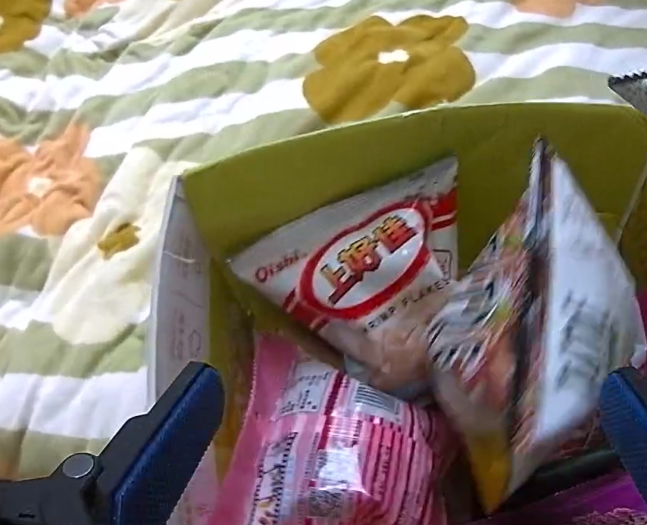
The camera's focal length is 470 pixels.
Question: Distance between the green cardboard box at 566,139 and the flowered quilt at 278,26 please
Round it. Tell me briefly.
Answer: The distance is about 63cm.

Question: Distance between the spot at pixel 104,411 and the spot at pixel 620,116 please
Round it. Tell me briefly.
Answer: The distance is about 52cm.

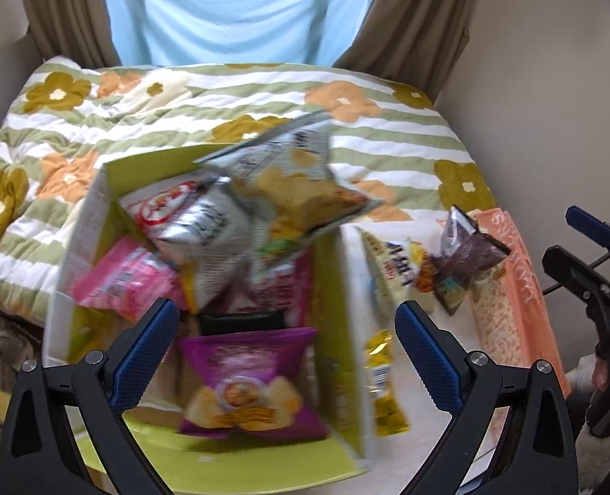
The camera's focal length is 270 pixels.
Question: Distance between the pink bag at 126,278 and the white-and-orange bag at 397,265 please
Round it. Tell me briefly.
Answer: The distance is about 28cm.

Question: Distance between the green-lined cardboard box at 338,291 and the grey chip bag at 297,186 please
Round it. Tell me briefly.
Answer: The distance is about 10cm.

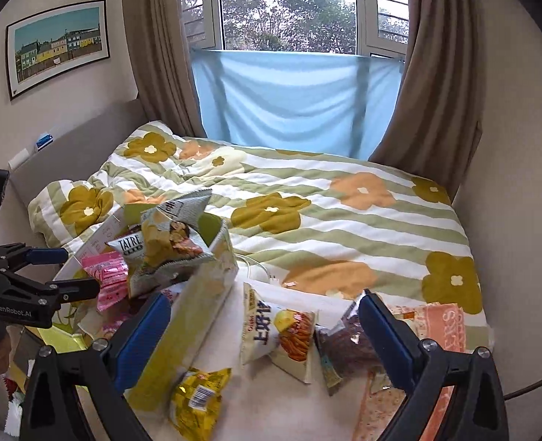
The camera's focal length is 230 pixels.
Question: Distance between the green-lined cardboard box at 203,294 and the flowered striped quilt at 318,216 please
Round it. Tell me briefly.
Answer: The distance is about 61cm.

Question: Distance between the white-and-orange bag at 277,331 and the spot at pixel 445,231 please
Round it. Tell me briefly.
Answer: The distance is about 83cm.

